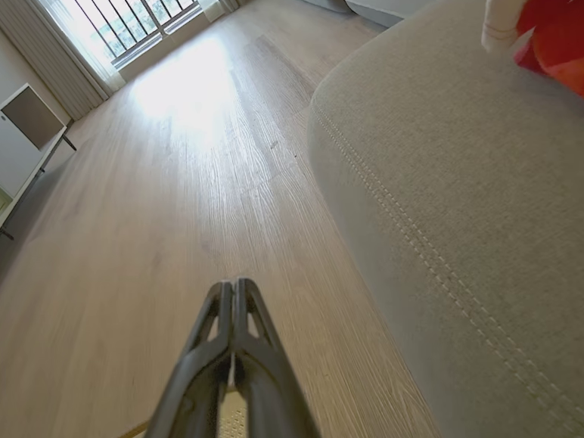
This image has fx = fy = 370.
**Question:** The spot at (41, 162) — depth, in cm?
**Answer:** About 188.5 cm from the camera.

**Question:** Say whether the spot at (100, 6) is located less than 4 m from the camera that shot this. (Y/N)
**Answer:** Y

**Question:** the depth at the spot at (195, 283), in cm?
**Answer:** The camera is 85.2 cm from the spot at (195, 283).

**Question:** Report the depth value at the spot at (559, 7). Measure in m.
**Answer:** I'd say 0.194 m.

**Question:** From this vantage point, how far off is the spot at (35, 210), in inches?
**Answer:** The depth is 74.0 in.

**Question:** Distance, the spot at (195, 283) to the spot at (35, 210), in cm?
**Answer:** Close to 158.2 cm.

